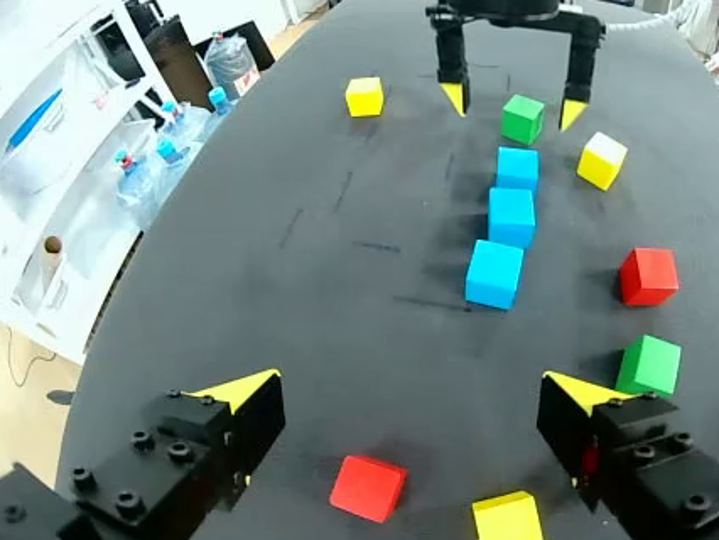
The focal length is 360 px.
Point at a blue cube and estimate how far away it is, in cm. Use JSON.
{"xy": [491, 280], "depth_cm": 20.2}
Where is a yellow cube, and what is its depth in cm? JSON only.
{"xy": [507, 518], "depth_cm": 13.0}
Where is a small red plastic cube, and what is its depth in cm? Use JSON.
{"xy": [368, 485], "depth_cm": 14.8}
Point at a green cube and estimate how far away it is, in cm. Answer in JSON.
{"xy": [650, 361], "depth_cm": 16.0}
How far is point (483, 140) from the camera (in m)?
0.308
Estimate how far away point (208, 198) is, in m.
0.317
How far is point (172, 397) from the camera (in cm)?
6.9
